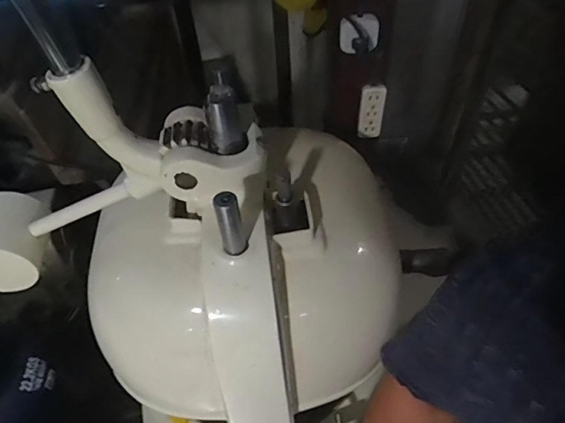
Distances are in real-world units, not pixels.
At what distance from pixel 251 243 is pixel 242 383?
20.2 centimetres

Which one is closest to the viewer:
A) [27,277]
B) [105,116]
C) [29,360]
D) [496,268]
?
[496,268]

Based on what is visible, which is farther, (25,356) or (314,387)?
(25,356)

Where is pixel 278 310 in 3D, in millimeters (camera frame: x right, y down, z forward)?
(-4, 108, 494)

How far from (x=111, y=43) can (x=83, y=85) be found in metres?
0.639

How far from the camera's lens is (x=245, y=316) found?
0.555 meters

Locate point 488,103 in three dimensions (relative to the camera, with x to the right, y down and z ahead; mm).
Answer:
(818, -428, 1791)

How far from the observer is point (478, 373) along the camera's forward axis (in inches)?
12.10

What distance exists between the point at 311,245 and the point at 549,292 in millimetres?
310

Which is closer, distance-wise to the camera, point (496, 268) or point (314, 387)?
point (496, 268)

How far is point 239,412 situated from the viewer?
1.940 feet

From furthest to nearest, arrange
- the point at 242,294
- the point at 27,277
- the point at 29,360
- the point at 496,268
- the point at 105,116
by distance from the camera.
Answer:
the point at 29,360
the point at 27,277
the point at 242,294
the point at 105,116
the point at 496,268

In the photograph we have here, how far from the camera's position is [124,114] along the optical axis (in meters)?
1.130

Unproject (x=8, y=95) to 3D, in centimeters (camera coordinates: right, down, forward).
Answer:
(-53.8, -22.8, 88.4)

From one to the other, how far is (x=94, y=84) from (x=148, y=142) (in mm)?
90

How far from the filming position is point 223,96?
0.494m

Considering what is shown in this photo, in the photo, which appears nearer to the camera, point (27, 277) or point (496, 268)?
point (496, 268)

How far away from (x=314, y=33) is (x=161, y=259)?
0.627 metres

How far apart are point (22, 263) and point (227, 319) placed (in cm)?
28.5

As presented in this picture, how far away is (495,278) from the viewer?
0.287m

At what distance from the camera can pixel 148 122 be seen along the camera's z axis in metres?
1.132

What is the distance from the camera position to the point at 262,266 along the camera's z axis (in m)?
0.519

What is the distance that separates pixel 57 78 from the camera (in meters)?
0.446
